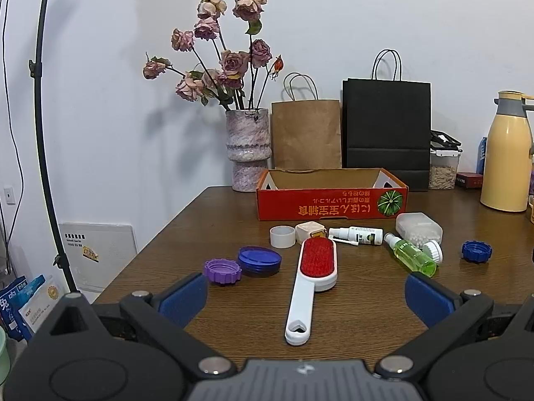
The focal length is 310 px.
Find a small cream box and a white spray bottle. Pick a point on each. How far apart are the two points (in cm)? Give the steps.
Small cream box: pixel (310, 230), depth ≈ 52.8 cm
White spray bottle: pixel (357, 235), depth ≈ 53.6 cm
Difference in the image plane ≈ 8.3 cm
Depth difference = 53.6 - 52.8 = 0.8 cm
Straight-line distance = √(difference in the image plane² + depth difference²) = √(8.3² + 0.8²) = 8.3 cm
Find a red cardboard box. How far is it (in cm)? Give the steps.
Position in the image: (332, 203)
Edge pixels: (255, 195), (408, 194)
Size in pixels = √((408 - 255)² + (195 - 194)²) = 153 px
Real size ≈ 32.6 cm
Distance from the camera = focal length × real size / size in pixels = 310 × 32.6 / 153 = 66.1 cm
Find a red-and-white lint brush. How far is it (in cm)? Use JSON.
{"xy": [314, 280], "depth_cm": 38.9}
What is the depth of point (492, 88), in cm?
91.2
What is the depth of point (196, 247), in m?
0.535
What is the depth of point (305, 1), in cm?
83.7
